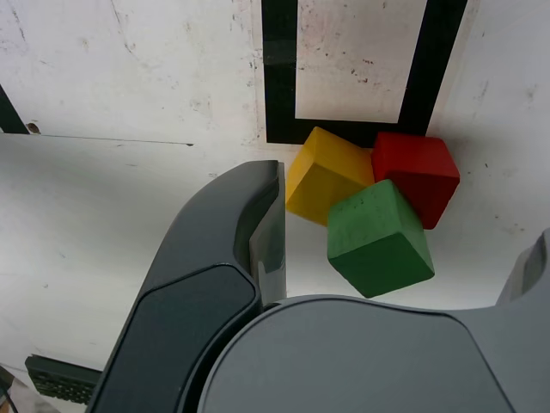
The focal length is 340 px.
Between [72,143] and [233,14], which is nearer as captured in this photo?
[233,14]

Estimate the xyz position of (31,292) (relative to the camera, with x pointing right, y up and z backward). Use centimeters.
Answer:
(-28.4, -10.0, -39.1)

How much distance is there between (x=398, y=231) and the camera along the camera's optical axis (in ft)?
0.494

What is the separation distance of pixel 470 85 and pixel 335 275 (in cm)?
18.5

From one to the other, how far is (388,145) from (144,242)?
225 mm

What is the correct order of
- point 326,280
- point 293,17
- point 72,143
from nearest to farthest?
point 293,17 → point 72,143 → point 326,280

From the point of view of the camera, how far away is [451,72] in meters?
0.177

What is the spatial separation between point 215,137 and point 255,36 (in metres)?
0.069

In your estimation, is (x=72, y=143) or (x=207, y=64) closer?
(x=207, y=64)

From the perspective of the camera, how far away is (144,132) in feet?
0.735

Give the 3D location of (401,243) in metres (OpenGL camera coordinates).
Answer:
(0.060, -0.017, -0.155)

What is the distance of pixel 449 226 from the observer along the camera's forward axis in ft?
0.817

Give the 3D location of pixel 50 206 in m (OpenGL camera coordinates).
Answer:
(-0.191, 0.000, -0.286)

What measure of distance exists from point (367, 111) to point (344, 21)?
0.051 metres

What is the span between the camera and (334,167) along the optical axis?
0.599ft

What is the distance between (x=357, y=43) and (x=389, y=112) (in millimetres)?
45

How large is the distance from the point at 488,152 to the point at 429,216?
62mm

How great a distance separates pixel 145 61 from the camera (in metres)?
0.191

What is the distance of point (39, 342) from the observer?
0.490 meters

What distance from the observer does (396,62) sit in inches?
6.96

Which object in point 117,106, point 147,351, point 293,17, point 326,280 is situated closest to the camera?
point 147,351

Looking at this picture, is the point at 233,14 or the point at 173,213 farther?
the point at 173,213

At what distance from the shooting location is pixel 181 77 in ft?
0.641
